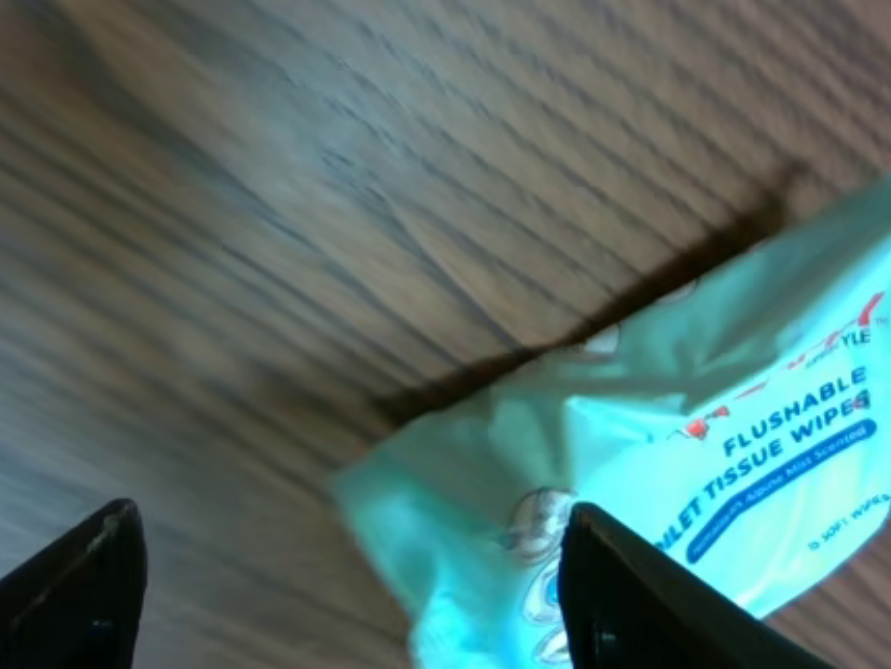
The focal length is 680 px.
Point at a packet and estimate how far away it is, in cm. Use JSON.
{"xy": [713, 422], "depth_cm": 12.3}
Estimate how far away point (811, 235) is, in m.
0.134
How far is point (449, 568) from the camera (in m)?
0.120
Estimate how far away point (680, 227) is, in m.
0.145
